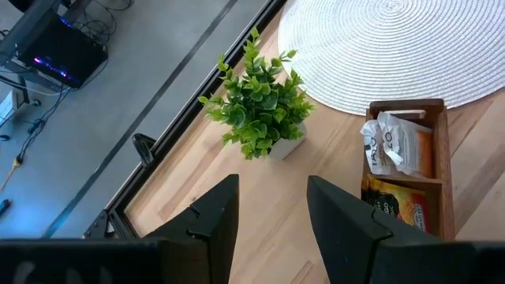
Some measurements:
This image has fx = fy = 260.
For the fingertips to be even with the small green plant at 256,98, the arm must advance 0.157 m.
